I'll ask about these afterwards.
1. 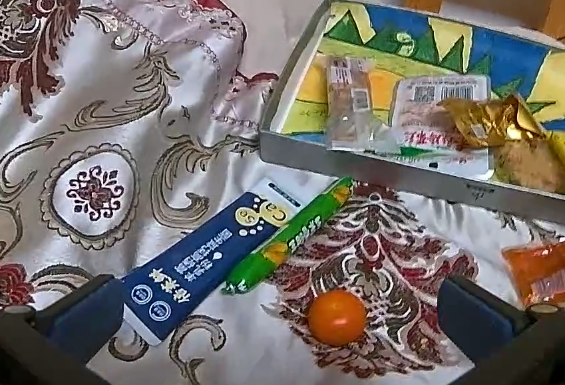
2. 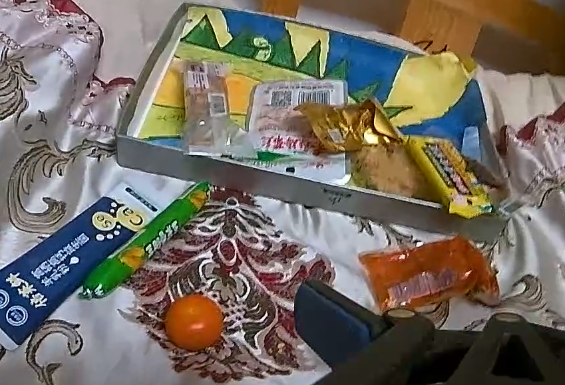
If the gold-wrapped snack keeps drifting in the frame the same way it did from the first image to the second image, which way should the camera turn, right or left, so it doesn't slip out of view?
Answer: left
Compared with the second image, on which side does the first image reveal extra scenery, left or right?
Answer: left
